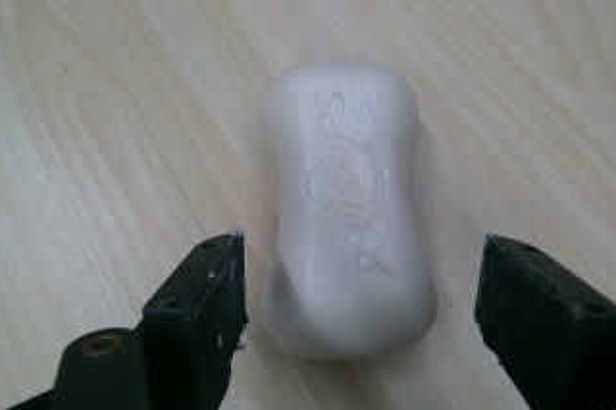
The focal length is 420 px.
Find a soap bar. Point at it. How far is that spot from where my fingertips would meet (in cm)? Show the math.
Where the fingertips would meet: at (353, 255), depth ≈ 11.2 cm
Soap bar: at (349, 206), depth ≈ 11.6 cm
Forward = object depth − fingertip depth = 11.6 − 11.2 = 0.4 cm
Right of the fingertips ≈ -0.1 cm
Down from the fingertips ≈ -1.3 cm
Straight-line distance = √(forward² + right² + down²) = √(0.4² + (-0.1)² + (-1.3)²) = 1.4 cm
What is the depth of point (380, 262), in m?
0.112
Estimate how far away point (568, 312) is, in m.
0.068
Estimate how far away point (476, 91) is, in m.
0.164
